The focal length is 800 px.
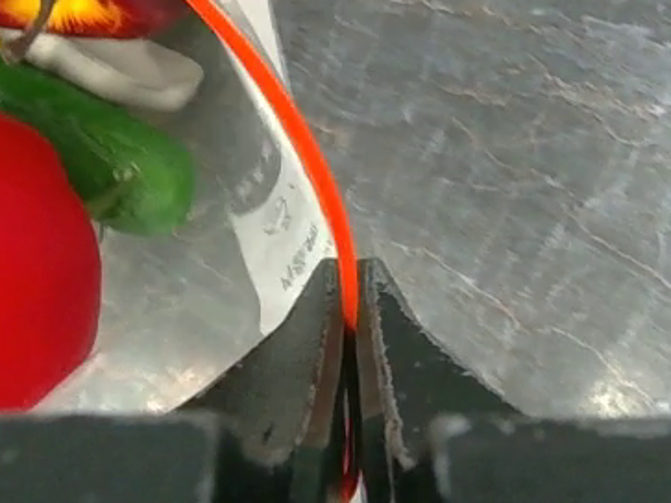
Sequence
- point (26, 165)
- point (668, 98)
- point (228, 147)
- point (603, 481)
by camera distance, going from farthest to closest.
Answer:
point (228, 147) → point (668, 98) → point (26, 165) → point (603, 481)

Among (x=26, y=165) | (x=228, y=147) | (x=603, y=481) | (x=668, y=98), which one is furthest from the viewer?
(x=228, y=147)

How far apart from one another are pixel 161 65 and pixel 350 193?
76 millimetres

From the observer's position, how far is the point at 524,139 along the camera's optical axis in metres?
0.247

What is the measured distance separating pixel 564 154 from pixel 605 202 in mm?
19

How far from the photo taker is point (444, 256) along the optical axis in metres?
0.253

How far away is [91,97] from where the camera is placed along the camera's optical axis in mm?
208

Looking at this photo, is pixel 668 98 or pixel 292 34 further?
pixel 292 34

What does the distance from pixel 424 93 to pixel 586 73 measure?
5.1 cm

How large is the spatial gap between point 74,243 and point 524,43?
0.490 ft

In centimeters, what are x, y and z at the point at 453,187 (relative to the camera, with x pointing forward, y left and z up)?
(25.2, -3.8, 2.1)

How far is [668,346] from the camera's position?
236mm

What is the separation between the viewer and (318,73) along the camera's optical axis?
264mm

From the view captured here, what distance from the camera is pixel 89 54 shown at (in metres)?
0.204

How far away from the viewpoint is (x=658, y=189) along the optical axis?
0.237 m

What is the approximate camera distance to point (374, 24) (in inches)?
10.21

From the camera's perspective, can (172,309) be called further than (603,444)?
Yes

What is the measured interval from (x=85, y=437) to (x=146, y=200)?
188 mm

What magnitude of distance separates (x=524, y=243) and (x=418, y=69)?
6.5cm

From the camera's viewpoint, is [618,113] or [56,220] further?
[618,113]

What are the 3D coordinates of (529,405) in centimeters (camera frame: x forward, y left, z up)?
(24.6, -5.9, -4.6)

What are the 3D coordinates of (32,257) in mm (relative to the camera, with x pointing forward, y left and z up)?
(172, 64, -1)

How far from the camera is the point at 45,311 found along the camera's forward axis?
0.175 metres
